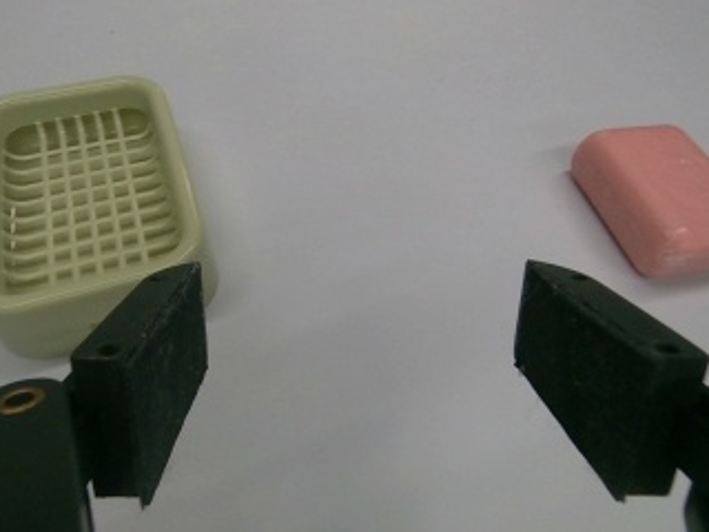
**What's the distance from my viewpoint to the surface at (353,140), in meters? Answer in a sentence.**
The range from the camera to the surface at (353,140) is 0.262 meters.

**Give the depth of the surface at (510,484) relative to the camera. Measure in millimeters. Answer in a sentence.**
The surface at (510,484) lies at roughly 171 millimeters from the camera.

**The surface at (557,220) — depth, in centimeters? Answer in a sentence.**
Seen from the camera, the surface at (557,220) lies at a depth of 24.6 centimeters.

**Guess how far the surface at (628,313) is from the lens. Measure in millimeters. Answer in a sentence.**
The range from the camera to the surface at (628,313) is 81 millimeters.

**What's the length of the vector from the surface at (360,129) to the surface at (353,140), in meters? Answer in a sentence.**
The distance from the surface at (360,129) to the surface at (353,140) is 0.010 meters.

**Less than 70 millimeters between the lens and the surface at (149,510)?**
no

